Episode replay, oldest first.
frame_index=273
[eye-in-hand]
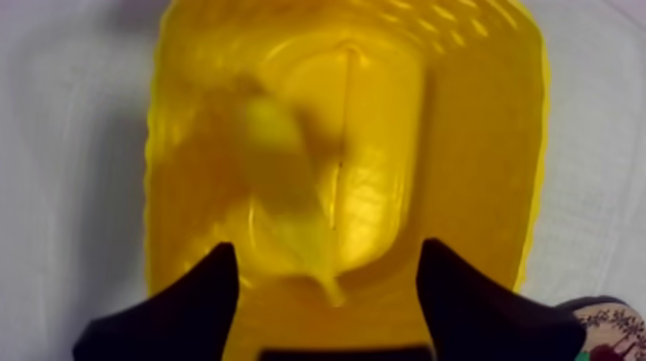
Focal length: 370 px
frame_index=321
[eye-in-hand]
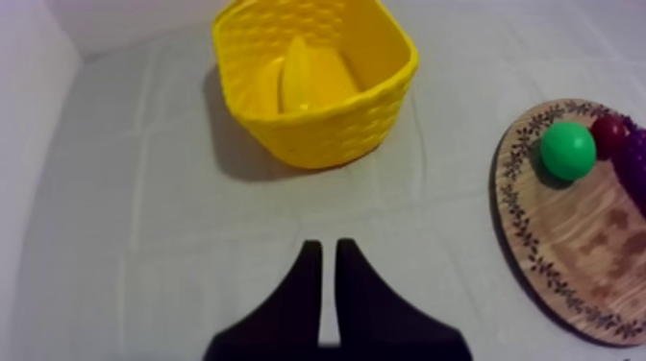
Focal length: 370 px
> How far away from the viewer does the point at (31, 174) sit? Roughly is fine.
18 in
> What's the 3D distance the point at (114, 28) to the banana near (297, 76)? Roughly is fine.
16 in
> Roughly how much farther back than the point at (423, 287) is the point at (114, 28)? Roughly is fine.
10 in
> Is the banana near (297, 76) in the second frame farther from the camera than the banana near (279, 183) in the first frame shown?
Yes
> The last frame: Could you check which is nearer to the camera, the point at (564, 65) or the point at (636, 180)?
The point at (636, 180)
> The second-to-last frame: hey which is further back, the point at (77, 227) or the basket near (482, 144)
The point at (77, 227)
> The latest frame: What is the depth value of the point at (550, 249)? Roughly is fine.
13 in
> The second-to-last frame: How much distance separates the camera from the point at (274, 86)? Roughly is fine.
10 in
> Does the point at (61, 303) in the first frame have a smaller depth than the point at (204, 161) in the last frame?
Yes
